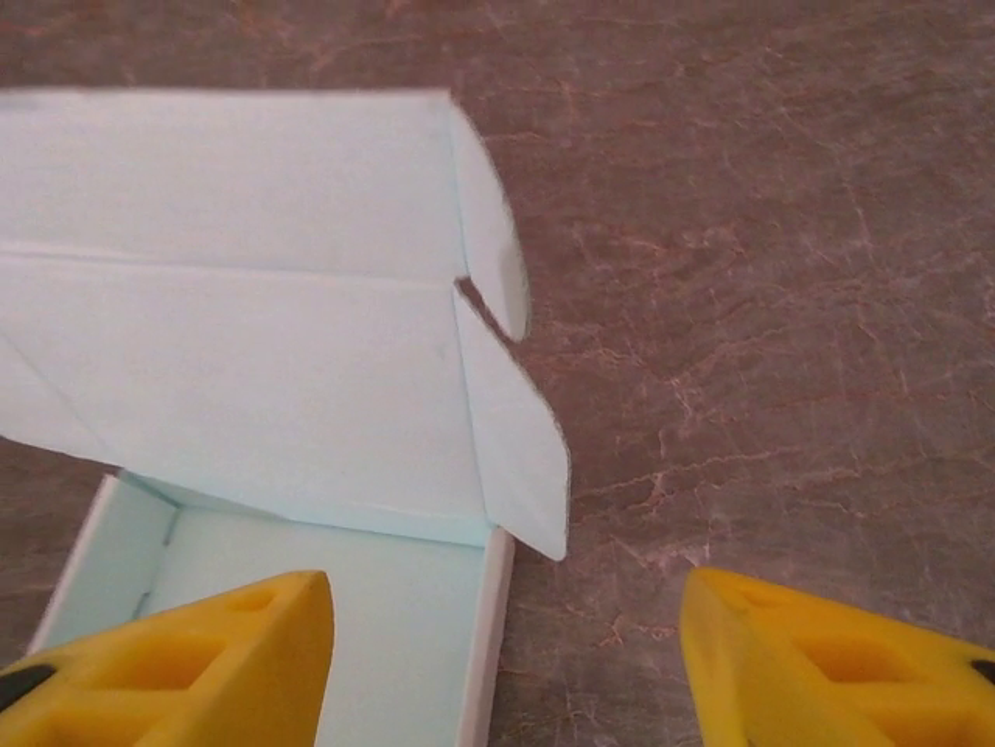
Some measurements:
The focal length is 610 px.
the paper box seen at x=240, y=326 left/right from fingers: 63 mm to the left
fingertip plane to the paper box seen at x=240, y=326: 65 mm
